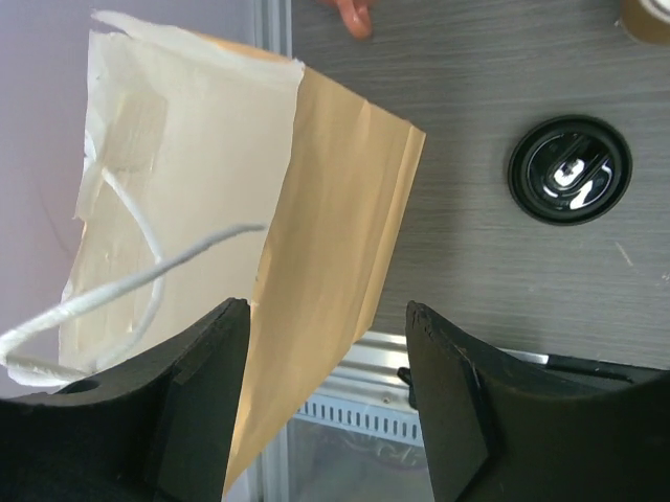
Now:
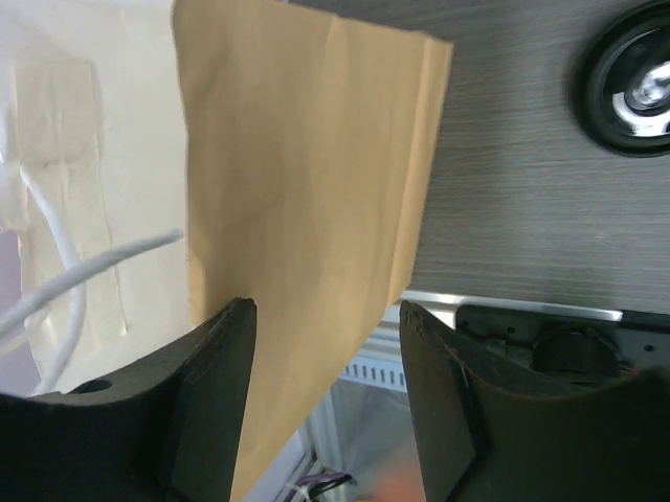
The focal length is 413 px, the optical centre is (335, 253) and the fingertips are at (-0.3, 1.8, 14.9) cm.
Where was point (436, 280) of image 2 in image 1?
[394, 323]
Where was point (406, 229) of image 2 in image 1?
[376, 271]
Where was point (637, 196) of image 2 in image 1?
[558, 258]
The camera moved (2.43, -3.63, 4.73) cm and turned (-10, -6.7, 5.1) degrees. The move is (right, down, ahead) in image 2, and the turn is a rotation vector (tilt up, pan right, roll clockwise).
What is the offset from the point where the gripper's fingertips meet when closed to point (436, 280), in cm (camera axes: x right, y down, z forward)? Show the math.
Same point in image 1: (394, 323)
Lens distortion: small
With the camera's turn undone = (394, 323) rotated by (10, 6.7, -5.1) degrees = (446, 243)
Parallax in y = 243 - 280 = -37 px
Pixels from centre = 243 - 253 = -10 px
Depth = (focal length * move down - pixels from centre * move ahead) / parallax = (413 * (-3.63) - (-10) * 4.73) / (-37) = (-1499.19 - (-47.3)) / (-37) = -1451.89 / (-37) = 39.2 cm
Right of the camera = (x - centre x) * depth / focal length = (436 - 335) * 39.2 / 413 = 9.6 cm
Down from the camera = (y - centre y) * depth / focal length = (280 - 253) * 39.2 / 413 = 2.6 cm
Offset = (right, down, depth) - fingertips = (9.6, 2.6, 39.2) - (-0.3, 1.8, 14.9) = (9.9, 0.8, 24.3) cm
If I closed now, would that point be between the fingertips? no
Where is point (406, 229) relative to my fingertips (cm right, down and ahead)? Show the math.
Same point in image 1: (376, 271)
Lens distortion: small
With the camera's turn undone = (376, 271) rotated by (10, 6.7, -5.1) degrees = (424, 192)
Parallax in y = 192 - 229 = -37 px
Pixels from centre = 192 - 253 = -61 px
Depth = (focal length * move down - pixels from centre * move ahead) / parallax = (413 * (-3.63) - (-61) * 4.73) / (-37) = (-1499.19 - (-288.53)) / (-37) = -1210.66 / (-37) = 32.7 cm
Right of the camera = (x - centre x) * depth / focal length = (406 - 335) * 32.7 / 413 = 5.6 cm
Down from the camera = (y - centre y) * depth / focal length = (229 - 253) * 32.7 / 413 = -1.9 cm
Offset = (right, down, depth) - fingertips = (5.6, -1.9, 32.7) - (-0.3, 1.8, 14.9) = (5.9, -3.7, 17.8) cm
If I closed now, would that point be between the fingertips? no
